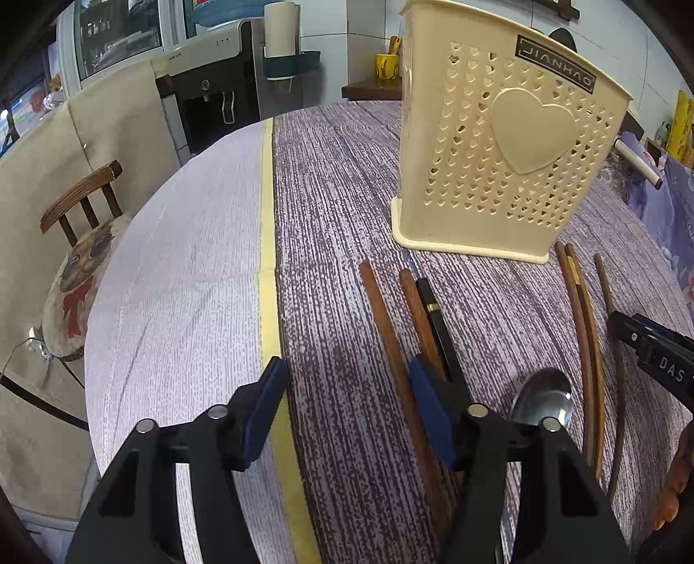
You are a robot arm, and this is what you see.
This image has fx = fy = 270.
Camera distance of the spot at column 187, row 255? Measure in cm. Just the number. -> 17.2
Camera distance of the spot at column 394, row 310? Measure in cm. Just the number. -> 14.4
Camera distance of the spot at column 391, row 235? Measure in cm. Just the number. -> 18.2
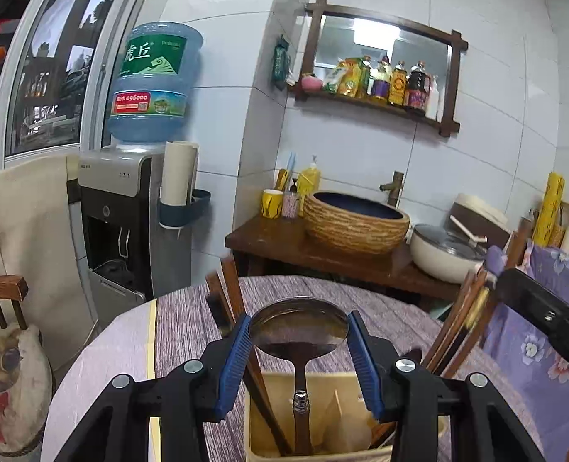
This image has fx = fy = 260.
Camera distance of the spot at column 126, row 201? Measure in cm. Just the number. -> 58.8
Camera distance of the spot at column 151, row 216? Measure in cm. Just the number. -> 64.0
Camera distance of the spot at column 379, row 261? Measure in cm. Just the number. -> 77.7
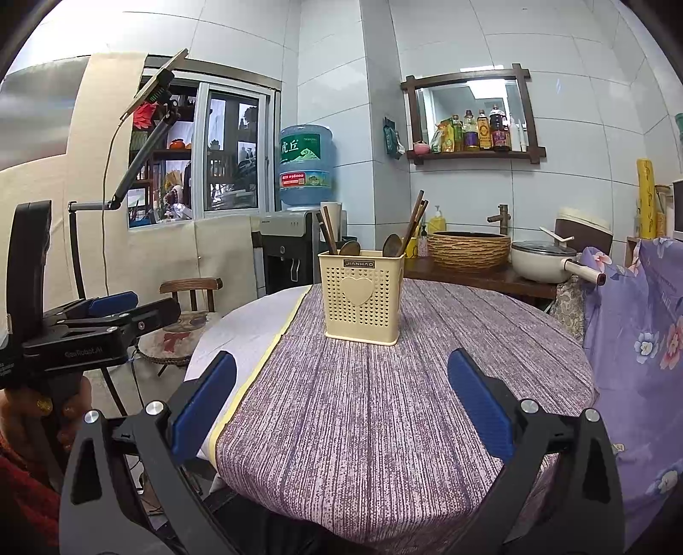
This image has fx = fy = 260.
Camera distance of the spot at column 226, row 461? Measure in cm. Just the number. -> 19.9
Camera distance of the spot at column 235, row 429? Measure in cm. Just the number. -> 24.0
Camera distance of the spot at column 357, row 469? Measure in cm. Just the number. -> 19.4
